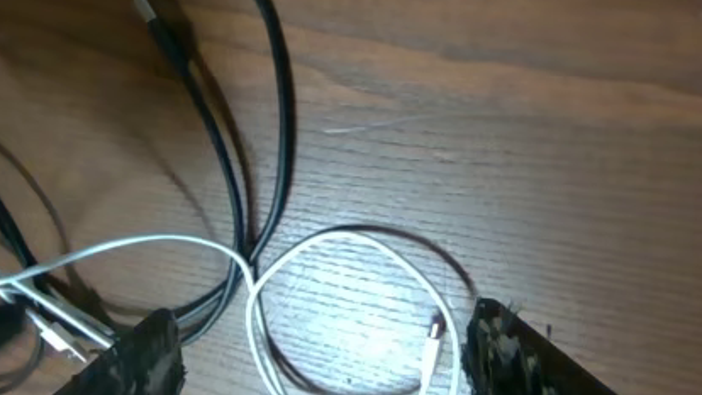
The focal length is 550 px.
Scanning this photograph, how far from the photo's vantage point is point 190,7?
9.08 inches

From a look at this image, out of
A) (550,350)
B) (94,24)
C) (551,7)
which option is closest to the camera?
(550,350)

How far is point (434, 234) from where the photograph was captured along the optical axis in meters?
0.232

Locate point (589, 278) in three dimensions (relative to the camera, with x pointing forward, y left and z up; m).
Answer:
(0.221, -0.091, -0.031)

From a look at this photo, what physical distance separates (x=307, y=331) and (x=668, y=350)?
0.477ft

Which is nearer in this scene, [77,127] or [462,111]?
[462,111]

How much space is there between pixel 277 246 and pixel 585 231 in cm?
12.8

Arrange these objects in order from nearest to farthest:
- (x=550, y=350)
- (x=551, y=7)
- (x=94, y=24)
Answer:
(x=550, y=350), (x=551, y=7), (x=94, y=24)

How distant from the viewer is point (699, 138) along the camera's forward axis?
198mm

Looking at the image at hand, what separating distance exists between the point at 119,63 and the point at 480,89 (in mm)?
163

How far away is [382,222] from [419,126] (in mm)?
44

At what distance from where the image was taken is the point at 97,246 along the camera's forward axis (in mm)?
278

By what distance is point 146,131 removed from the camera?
25.3 centimetres

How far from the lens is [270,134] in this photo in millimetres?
238

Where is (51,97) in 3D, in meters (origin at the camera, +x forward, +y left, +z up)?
(0.262, 0.151, 0.050)

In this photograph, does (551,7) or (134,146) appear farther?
(134,146)

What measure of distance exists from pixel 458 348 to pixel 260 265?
9.5 centimetres

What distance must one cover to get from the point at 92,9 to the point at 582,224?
231 mm

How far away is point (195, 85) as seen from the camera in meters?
0.238

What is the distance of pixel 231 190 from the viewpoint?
0.805 ft

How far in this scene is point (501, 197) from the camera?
0.220 meters

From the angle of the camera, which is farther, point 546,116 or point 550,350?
point 546,116

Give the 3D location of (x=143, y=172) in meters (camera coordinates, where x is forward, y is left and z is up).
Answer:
(0.260, 0.101, 0.012)
